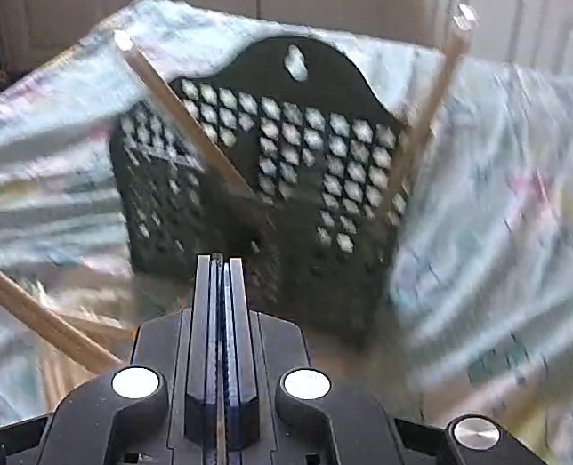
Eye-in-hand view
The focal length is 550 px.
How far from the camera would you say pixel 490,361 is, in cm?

32 centimeters

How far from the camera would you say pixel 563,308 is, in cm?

36 centimeters

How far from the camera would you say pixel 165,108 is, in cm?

26 centimeters

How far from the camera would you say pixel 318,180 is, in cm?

32 centimeters

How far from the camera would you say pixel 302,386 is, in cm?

8 centimeters

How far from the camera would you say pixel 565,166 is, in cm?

49 centimeters

